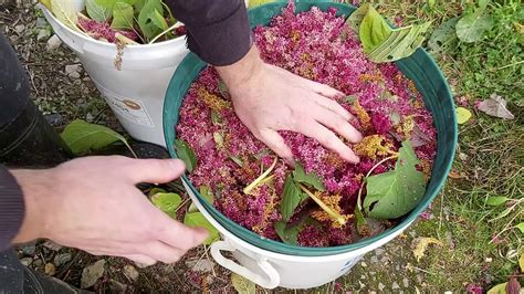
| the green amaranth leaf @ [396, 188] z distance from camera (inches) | 45.8 |
